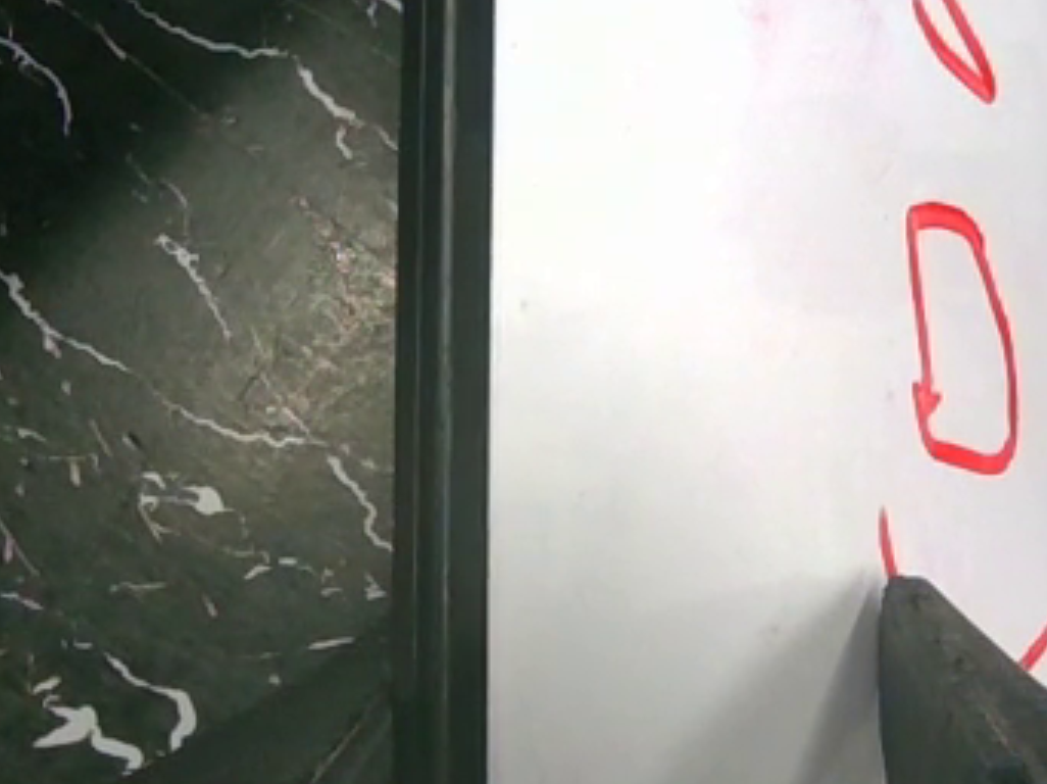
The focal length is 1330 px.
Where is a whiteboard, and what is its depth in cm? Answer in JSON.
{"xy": [904, 133], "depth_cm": 15.4}
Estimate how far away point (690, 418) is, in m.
0.12
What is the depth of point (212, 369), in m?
0.30
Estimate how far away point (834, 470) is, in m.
0.14
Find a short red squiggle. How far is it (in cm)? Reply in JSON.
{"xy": [932, 218], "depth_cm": 15.9}
